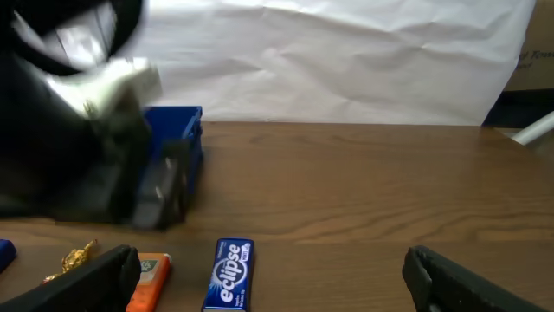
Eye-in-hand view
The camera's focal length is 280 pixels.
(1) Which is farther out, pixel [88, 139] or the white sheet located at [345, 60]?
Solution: Probably the white sheet located at [345, 60].
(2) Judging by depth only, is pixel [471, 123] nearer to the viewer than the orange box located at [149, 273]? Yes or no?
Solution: No.
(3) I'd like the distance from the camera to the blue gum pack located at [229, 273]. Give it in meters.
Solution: Roughly 0.262 meters from the viewpoint.
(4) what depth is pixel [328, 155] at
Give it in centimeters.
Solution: It's about 50.6 centimeters away.
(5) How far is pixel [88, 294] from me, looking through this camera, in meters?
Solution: Around 0.072 meters.
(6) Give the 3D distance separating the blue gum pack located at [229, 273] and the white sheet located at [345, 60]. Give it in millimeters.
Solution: approx 463 millimeters
